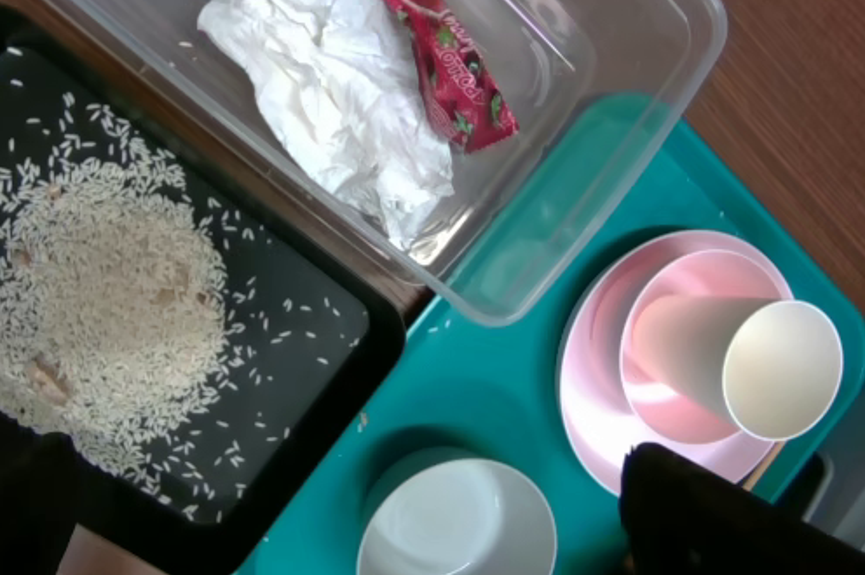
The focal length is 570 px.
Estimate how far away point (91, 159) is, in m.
0.299
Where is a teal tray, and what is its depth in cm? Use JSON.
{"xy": [466, 394], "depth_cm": 36.2}
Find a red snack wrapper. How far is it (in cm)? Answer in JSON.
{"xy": [469, 115], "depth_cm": 28.8}
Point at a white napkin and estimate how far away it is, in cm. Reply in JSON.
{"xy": [304, 27], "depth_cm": 28.5}
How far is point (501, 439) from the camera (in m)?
0.371
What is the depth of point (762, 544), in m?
0.064
